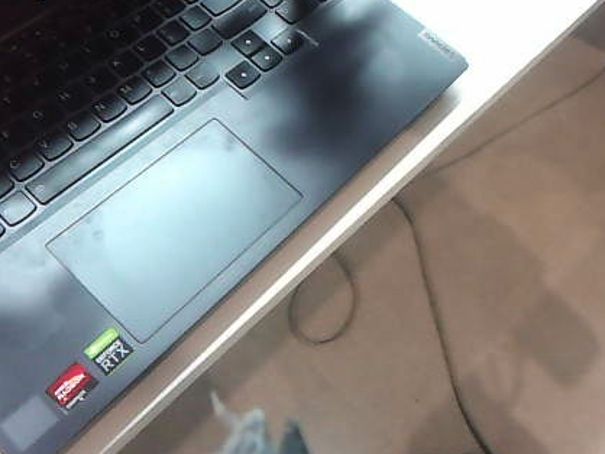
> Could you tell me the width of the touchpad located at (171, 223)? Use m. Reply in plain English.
The width across the touchpad located at (171, 223) works out to 0.073 m.
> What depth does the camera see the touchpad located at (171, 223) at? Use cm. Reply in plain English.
From the lens, the touchpad located at (171, 223) is about 36.6 cm away.
